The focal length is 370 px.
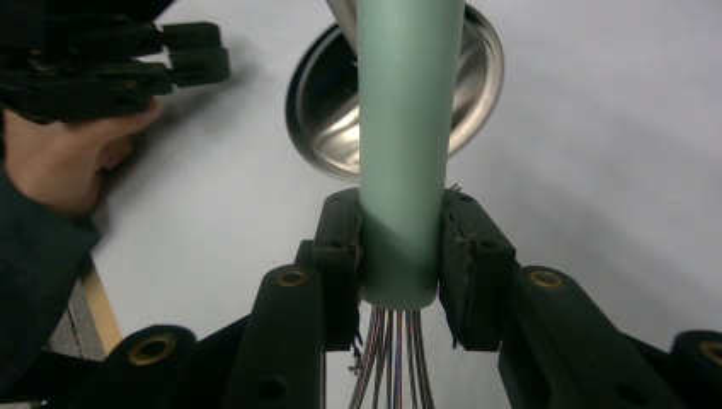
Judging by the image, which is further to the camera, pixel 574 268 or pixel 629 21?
pixel 629 21

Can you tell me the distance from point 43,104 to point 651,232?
33.6 centimetres

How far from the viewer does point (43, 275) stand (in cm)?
27.4

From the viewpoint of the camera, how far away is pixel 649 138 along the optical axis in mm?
180

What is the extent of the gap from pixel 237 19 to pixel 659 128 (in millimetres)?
326

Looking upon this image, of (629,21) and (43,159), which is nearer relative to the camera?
(629,21)

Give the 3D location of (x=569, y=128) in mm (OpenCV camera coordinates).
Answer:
(112, -41, 195)

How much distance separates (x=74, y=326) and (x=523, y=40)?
434 mm

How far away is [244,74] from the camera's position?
302 mm

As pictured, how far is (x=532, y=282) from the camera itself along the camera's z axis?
71 mm

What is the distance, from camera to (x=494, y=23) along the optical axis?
235 mm

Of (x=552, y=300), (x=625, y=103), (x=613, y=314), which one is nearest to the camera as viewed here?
(x=552, y=300)

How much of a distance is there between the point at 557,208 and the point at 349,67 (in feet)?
0.533

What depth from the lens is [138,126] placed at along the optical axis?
261 millimetres

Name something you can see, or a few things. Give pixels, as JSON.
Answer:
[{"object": "wires", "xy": [392, 353]}]

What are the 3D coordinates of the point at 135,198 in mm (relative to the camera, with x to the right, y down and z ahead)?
(-180, -5, 295)

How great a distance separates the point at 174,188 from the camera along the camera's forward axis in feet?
0.930

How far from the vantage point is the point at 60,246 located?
0.890 feet
